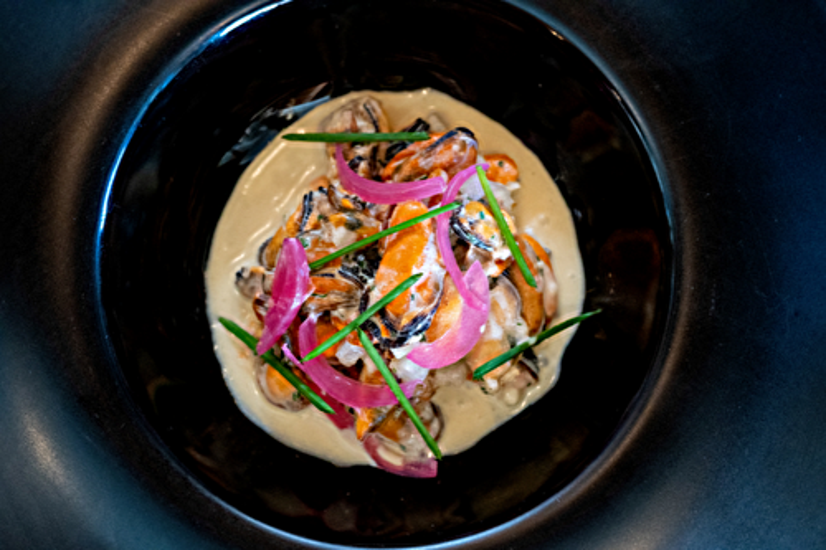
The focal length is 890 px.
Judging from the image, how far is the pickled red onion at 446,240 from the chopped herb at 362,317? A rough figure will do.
3 centimeters

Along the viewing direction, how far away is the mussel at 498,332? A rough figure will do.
24 centimeters

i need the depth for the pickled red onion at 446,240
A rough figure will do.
23 centimeters

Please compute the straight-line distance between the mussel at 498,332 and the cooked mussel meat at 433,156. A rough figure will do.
5 centimeters

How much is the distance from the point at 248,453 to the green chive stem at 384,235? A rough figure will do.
8 centimeters

